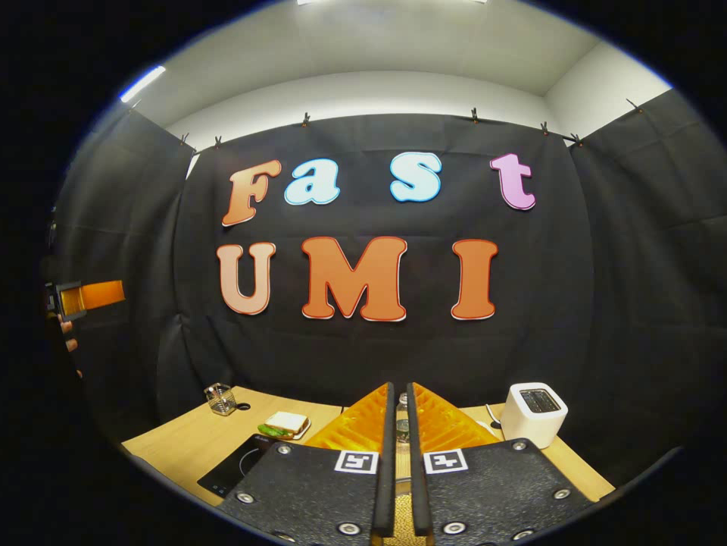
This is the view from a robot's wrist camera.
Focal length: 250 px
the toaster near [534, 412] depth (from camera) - 35 cm
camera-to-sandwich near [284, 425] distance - 51 cm
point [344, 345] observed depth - 79 cm
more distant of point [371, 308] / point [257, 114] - point [257, 114]
